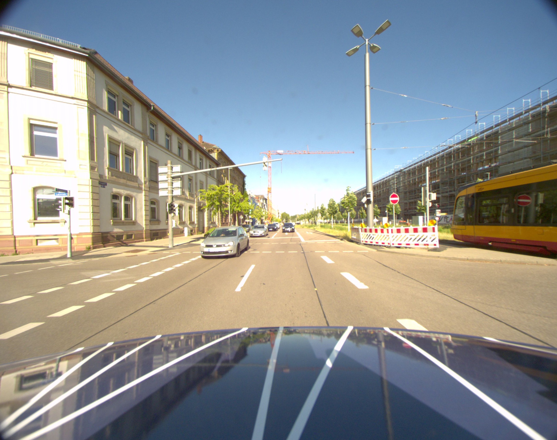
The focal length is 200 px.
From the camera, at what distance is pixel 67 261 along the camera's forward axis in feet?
33.7

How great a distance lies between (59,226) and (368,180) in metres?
18.5

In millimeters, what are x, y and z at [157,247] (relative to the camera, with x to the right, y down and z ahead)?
(-8931, 2031, 15201)

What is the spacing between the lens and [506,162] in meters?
38.2

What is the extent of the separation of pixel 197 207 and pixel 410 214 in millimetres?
77068

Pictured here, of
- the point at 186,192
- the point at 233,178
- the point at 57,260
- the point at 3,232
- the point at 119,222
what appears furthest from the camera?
the point at 233,178

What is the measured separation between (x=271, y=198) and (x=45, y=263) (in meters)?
62.3

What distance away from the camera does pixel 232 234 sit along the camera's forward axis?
11.0 metres

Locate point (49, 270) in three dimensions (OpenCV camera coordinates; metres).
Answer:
(-9.33, 2.06, 8.40)

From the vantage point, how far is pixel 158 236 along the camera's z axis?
782 inches

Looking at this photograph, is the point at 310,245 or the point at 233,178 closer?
the point at 310,245

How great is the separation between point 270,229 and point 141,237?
21.7 metres

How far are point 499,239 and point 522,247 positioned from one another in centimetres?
92

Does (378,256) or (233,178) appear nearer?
(378,256)

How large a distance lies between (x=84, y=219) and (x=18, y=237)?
2975 millimetres

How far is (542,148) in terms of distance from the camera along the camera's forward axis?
35587mm

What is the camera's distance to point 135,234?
16.6 m

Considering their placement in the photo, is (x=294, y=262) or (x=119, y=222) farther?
(x=119, y=222)

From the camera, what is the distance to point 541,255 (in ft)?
23.3

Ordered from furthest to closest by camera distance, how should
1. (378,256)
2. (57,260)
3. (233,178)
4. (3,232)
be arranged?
(233,178), (3,232), (57,260), (378,256)

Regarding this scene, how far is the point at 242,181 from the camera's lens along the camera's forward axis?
184ft

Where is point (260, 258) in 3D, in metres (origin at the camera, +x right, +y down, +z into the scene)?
(-0.88, 1.85, 9.70)

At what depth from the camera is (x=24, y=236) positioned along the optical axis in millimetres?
11687
